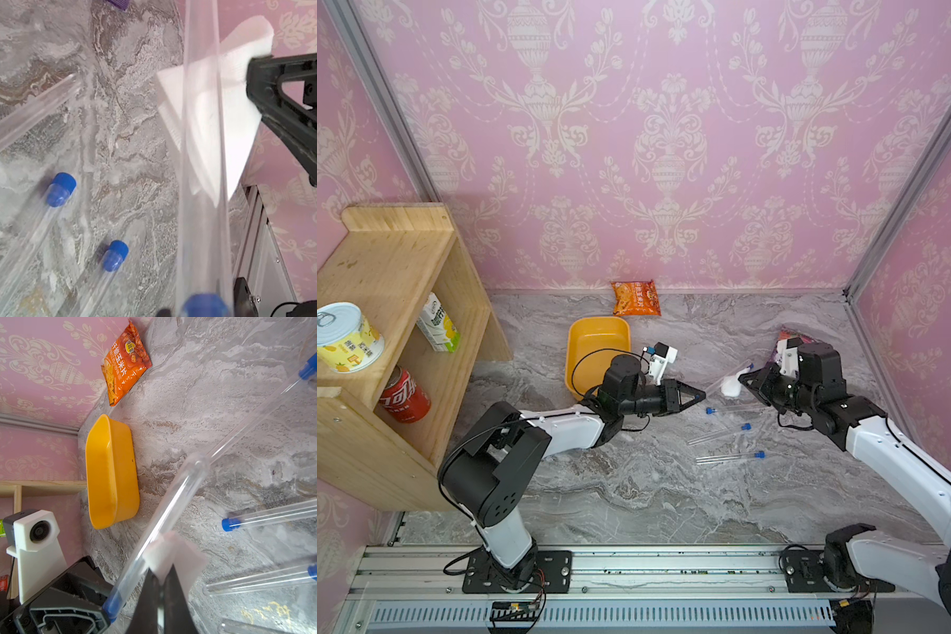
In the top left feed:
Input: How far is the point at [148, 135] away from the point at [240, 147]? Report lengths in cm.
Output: About 25.6 cm
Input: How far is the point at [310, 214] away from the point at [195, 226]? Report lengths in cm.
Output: About 66.1 cm
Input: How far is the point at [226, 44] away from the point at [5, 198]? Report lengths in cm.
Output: About 16.6 cm
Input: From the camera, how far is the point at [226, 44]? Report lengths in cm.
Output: About 15.0 cm
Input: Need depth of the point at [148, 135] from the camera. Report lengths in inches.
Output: About 15.7 in
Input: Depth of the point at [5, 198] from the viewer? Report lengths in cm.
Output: About 24.4 cm
